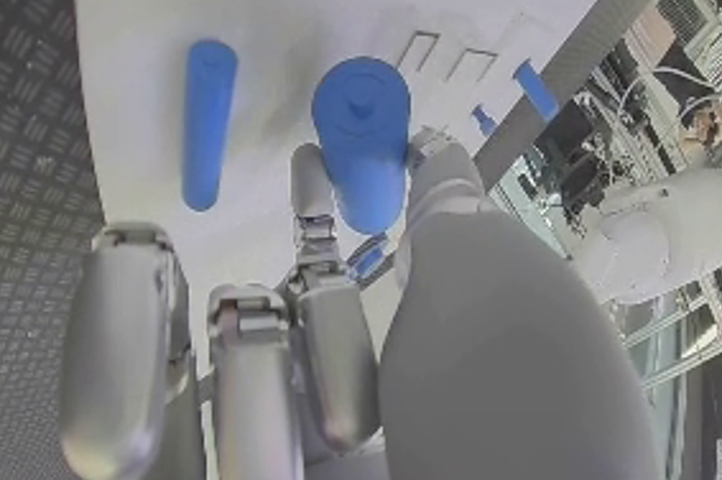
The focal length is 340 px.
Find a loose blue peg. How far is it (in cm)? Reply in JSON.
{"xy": [207, 118], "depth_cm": 8.6}
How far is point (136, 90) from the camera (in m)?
0.08
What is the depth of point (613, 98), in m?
0.70
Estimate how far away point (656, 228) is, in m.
0.32
